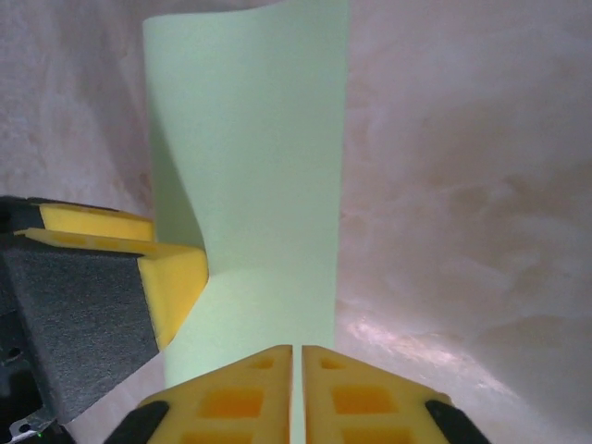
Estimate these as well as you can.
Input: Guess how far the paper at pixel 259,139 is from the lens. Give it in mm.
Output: 138 mm
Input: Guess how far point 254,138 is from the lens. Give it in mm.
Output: 139 mm
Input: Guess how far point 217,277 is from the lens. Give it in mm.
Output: 168 mm
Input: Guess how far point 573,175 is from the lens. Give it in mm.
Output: 77 mm
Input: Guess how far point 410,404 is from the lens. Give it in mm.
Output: 63 mm
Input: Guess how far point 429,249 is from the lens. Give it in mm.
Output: 100 mm
